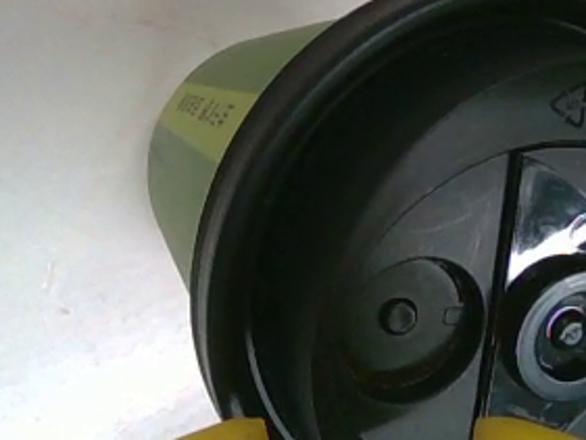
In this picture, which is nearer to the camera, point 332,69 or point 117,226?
point 332,69

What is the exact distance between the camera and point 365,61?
100mm

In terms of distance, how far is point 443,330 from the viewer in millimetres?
103

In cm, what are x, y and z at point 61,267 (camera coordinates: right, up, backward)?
(-5.6, -1.1, -20.7)

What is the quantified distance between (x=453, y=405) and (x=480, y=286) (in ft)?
0.052

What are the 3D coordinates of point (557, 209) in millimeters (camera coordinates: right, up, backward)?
(33, 1, -100)

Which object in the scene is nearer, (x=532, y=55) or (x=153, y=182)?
(x=532, y=55)

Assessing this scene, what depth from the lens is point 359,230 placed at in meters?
0.092

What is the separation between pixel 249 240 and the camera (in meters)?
0.102

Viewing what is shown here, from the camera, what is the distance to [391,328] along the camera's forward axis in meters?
0.100

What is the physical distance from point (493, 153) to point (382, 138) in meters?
0.013

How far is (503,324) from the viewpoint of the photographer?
0.102 m

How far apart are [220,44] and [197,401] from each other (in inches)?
3.77

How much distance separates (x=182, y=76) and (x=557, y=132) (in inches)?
5.06

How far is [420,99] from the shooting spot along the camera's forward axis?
0.095 m

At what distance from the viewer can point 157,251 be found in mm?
214

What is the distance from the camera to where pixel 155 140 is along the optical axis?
0.200 metres

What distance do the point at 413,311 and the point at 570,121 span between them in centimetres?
3.0

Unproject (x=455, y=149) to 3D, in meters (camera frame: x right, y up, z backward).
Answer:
(0.019, 0.008, -0.092)

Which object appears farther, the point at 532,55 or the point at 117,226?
the point at 117,226
